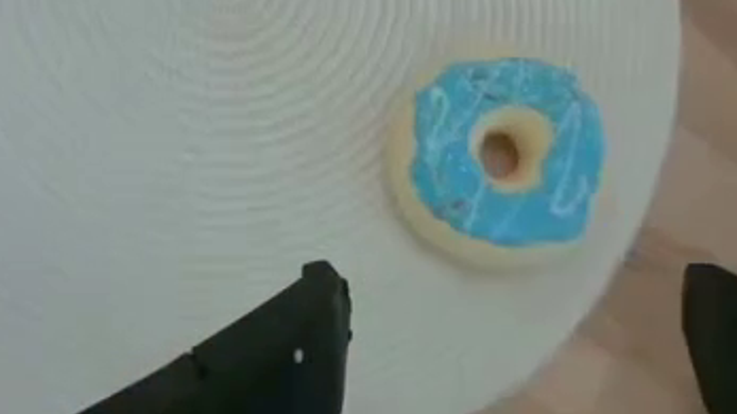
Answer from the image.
Teleop here, how wide is the blue-iced donut so I can set the jaws (metres)? Roughly is fine. Just the number.
Answer:
0.08
